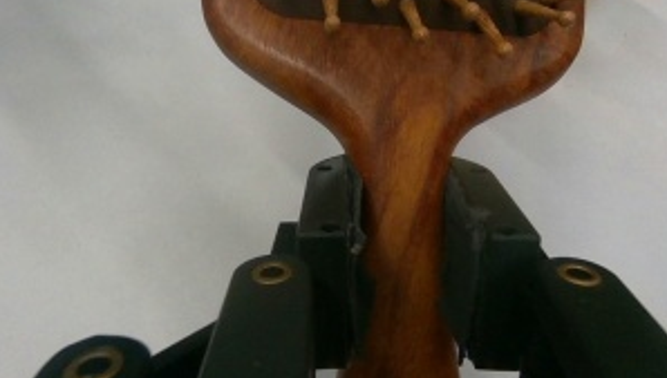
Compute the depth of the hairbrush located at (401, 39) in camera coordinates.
It's about 80 mm away.
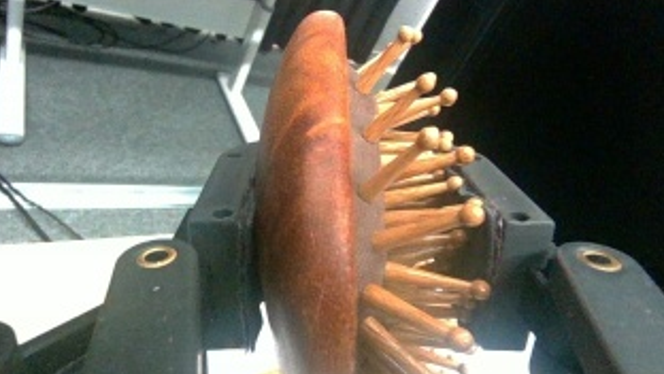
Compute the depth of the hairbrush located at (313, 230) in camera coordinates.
It's about 69 mm away.
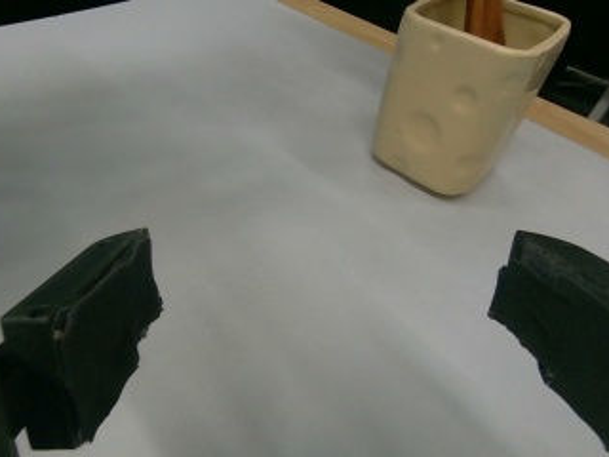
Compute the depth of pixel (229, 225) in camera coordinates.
It's about 266 mm away.
